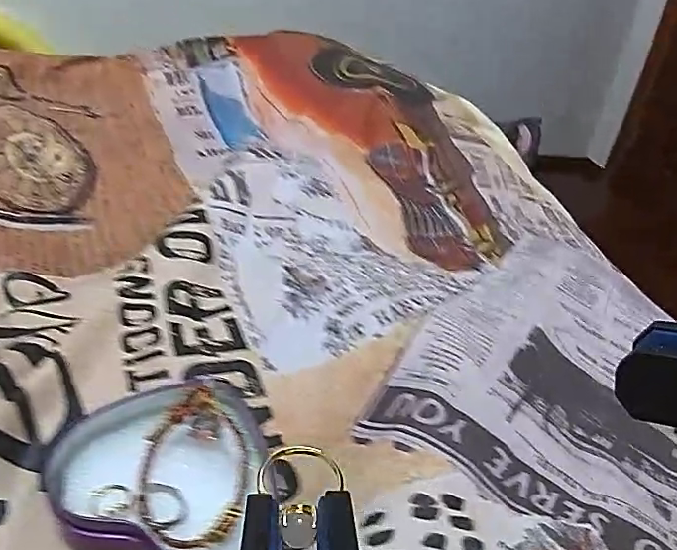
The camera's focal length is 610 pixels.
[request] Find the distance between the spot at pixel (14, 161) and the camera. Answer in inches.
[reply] 19.0 in.
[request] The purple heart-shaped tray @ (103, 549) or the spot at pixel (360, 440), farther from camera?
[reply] The spot at pixel (360, 440).
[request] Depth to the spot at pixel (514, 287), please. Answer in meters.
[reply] 0.401 m.
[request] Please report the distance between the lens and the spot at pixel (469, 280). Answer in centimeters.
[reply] 41.4 cm.
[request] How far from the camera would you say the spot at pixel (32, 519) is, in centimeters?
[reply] 22.9 cm.
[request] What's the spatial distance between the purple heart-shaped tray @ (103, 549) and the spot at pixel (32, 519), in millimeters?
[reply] 42 mm.
